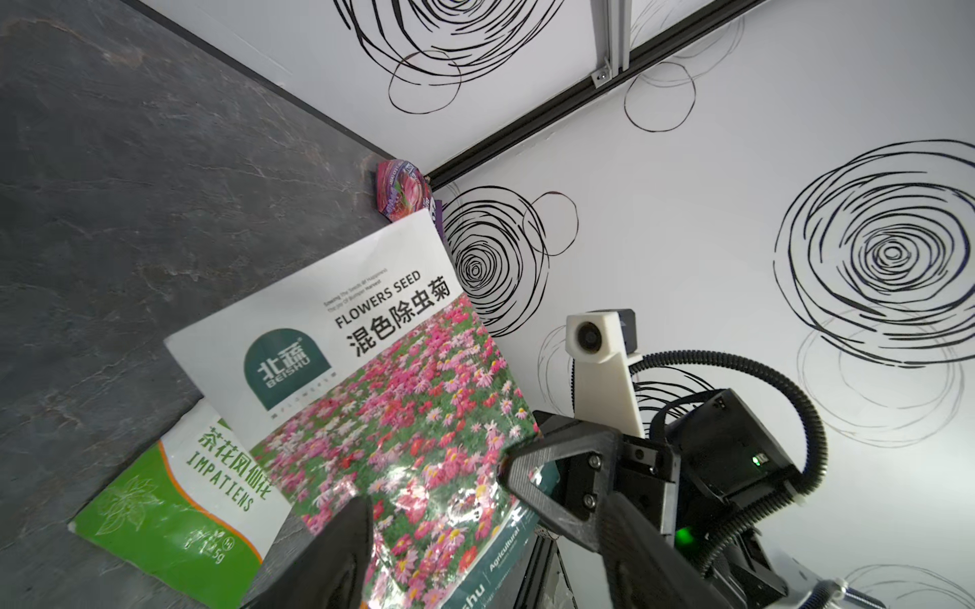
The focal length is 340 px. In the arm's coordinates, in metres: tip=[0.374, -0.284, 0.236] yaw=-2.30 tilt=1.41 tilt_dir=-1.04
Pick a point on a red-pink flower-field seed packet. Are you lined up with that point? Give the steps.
Red-pink flower-field seed packet: at (400, 400)
Spot straight below the gripper: (89, 570)
Gap right in the image: about 0.010 m
Gap up in the image: about 0.046 m
Image right, in the arm's axes = (cos(yaw), sin(yaw)) = (cos(-2.30), sin(-2.30)) = (-0.666, -0.746)
Image up, in the arm's axes = (-sin(yaw), cos(yaw)) = (0.746, -0.666)
Move = gap right * image right + gap up * image up = 0.010 * (-0.666, -0.746) + 0.046 * (0.746, -0.666) = (0.028, -0.038) m
Target = tip + move = (0.374, -0.284) + (0.028, -0.038) = (0.402, -0.322) m
Length of the move = sqrt(0.028^2 + (-0.038)^2) = 0.047 m
Lined up (within 0.02 m)? 0.047 >= 0.02, so no
